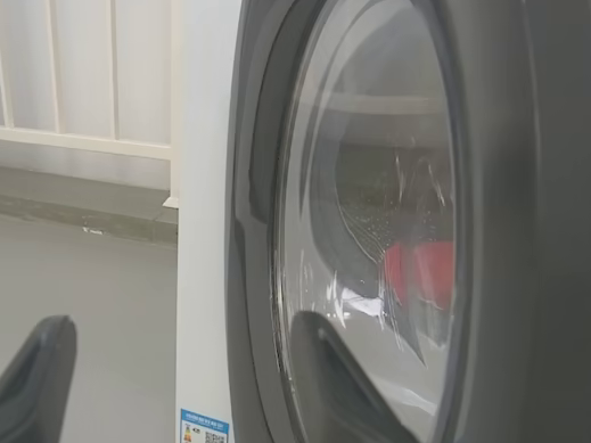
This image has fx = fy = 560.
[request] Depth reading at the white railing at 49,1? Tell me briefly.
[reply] Somewhere near 1.46 m.
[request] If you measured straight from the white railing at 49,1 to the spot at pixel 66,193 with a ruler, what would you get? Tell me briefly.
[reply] Around 0.53 m, point to point.
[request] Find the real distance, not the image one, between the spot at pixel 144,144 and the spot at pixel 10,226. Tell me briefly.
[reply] Close to 0.49 m.
